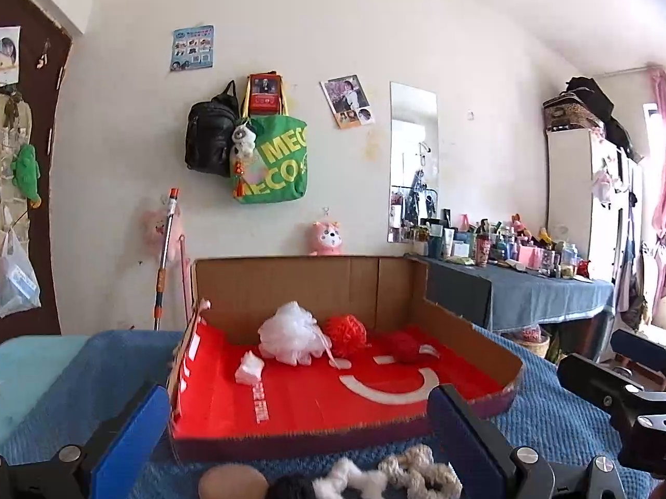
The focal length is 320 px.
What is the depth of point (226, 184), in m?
1.377
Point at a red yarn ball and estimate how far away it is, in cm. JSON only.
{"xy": [404, 347], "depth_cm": 44.5}
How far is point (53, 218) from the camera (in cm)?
125.1
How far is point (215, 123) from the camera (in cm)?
109.9
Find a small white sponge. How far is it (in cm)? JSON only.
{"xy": [250, 369], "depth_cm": 38.3}
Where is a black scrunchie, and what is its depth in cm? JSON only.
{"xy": [294, 498], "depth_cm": 19.3}
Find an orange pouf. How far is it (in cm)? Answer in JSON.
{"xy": [347, 335], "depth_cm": 43.7}
